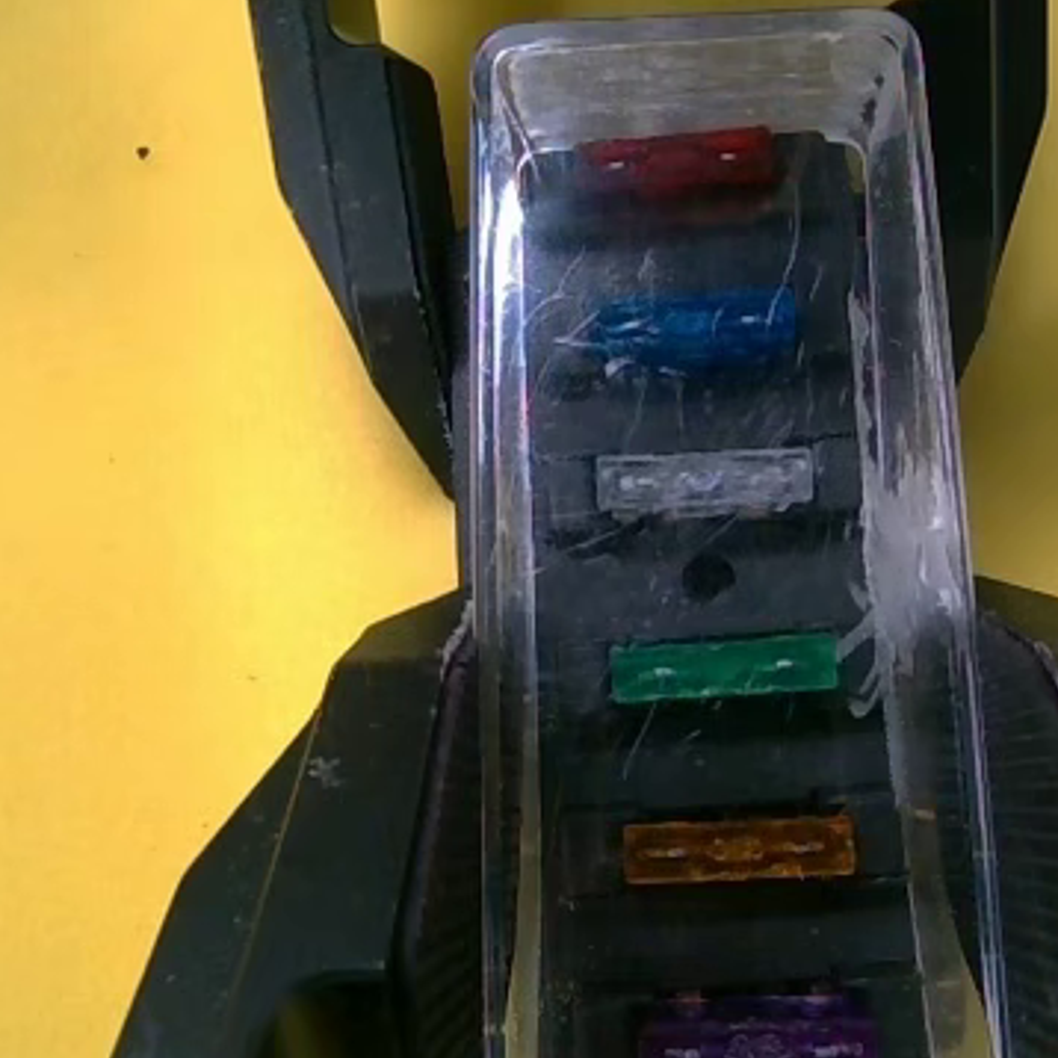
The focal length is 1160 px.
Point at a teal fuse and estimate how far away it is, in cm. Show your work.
Pixel: (787, 660)
Edges: (609, 675), (836, 660)
Apparent size = sqrt((836 - 609)^2 + (675 - 660)^2) = 227 px
Physical size: about 1.8 cm
Distance from the camera = focal length * physical size / apparent size = 1160 * 1.8 / 227 = 9.2 cm
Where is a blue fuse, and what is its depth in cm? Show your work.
Pixel: (669, 329)
Edges: (592, 338), (795, 326)
Apparent size = sqrt((795 - 592)^2 + (338 - 326)^2) = 203 px
Physical size: about 1.7 cm
Distance from the camera = focal length * physical size / apparent size = 1160 * 1.7 / 203 = 9.7 cm
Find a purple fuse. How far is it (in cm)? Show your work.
Pixel: (772, 1038)
Edges: (639, 1046), (875, 1041)
Apparent size = sqrt((875 - 639)^2 + (1046 - 1041)^2) = 236 px
Physical size: about 1.7 cm
Distance from the camera = focal length * physical size / apparent size = 1160 * 1.7 / 236 = 8.4 cm
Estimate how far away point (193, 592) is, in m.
0.13
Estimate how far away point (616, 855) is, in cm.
8.9
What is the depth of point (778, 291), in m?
0.10
